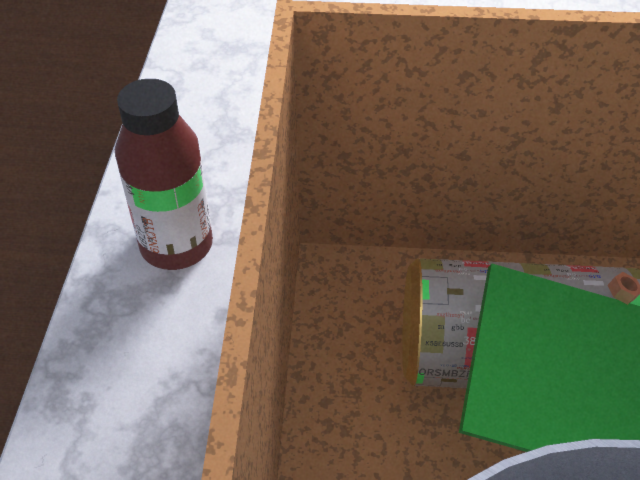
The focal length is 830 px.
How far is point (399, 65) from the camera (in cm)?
40.5
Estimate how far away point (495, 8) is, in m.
0.39
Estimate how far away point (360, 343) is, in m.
0.47
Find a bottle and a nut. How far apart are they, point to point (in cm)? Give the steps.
Bottle: pixel (162, 176), depth ≈ 44.2 cm
Nut: pixel (624, 288), depth ≈ 39.0 cm
Difference across the image ≈ 23.4 cm
Depth difference = 44.2 − 39.0 = 5.2 cm
Distance = √(difference across the image² + depth difference²) = √(23.4² + 5.2²) = 24.0 cm
